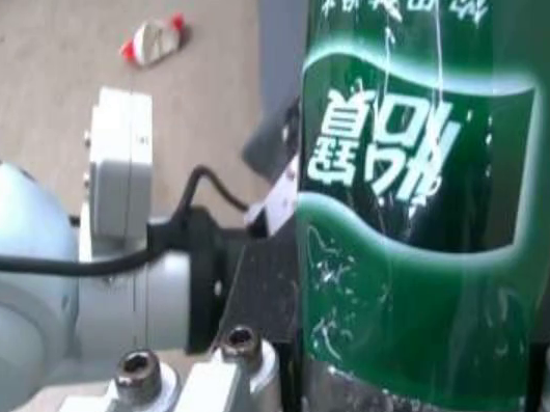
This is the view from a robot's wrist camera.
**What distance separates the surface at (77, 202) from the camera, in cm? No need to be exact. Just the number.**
107

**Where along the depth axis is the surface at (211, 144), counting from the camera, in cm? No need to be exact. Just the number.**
104

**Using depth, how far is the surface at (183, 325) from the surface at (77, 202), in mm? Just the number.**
772

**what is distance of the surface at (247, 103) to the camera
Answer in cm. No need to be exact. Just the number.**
108

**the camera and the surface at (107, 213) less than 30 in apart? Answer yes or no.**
yes

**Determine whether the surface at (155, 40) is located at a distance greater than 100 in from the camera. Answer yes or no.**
no

